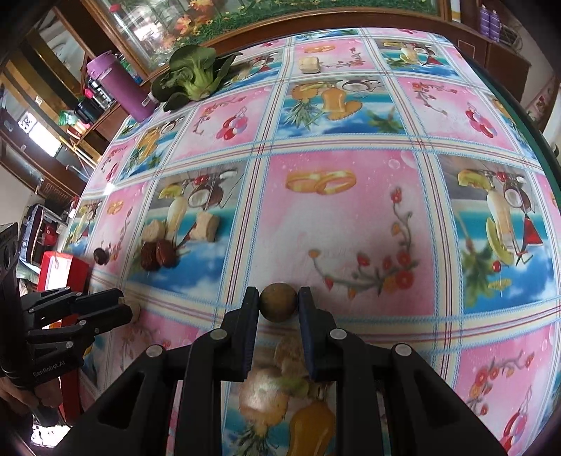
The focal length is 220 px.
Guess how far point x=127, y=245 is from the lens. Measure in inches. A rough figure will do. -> 8 in
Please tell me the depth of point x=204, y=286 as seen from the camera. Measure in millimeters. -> 153 mm
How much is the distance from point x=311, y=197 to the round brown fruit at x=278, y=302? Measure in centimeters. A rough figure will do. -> 8 cm
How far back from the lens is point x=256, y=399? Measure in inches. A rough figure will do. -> 4 in
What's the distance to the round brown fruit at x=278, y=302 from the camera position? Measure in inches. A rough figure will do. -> 4 in
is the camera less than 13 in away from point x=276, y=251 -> yes
